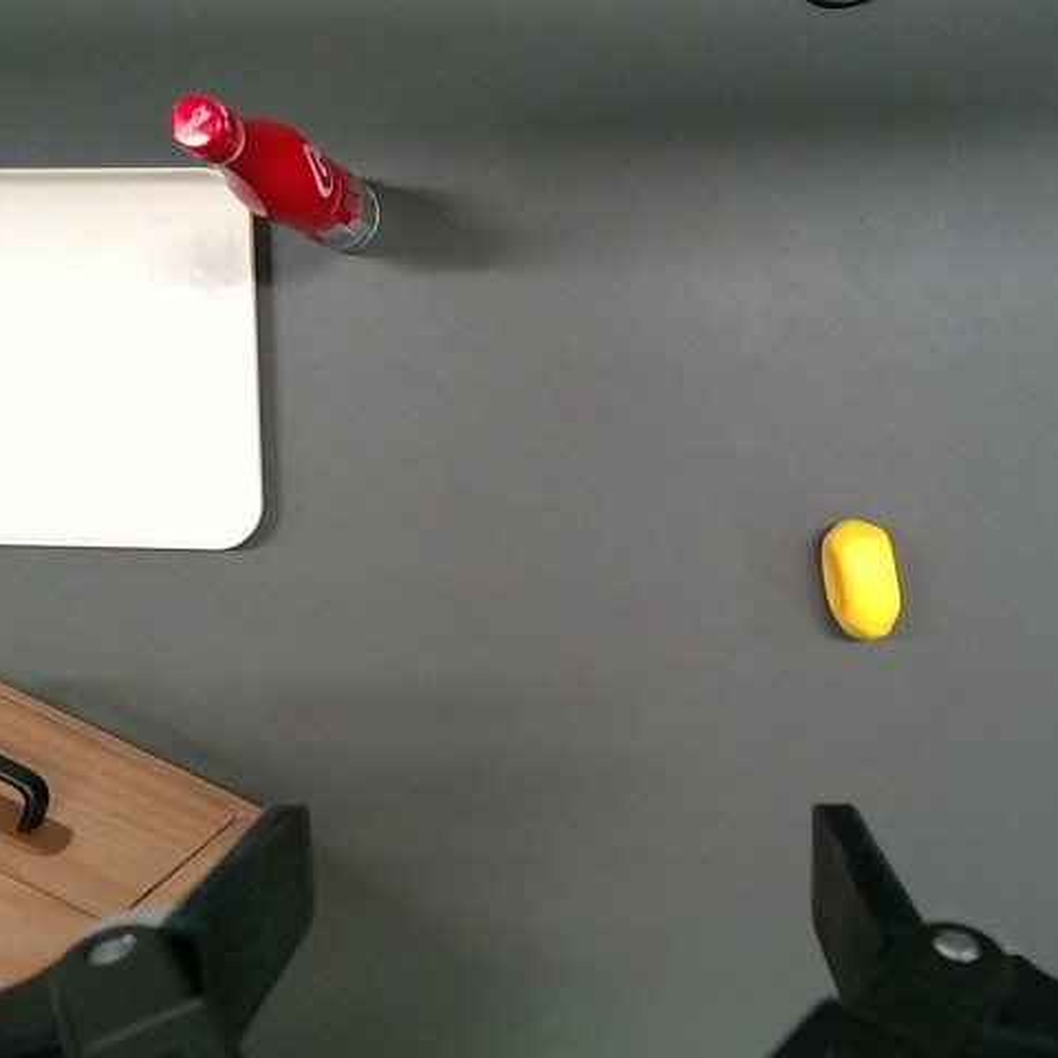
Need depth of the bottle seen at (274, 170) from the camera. 0.457 m.
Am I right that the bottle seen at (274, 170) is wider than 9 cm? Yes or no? No.
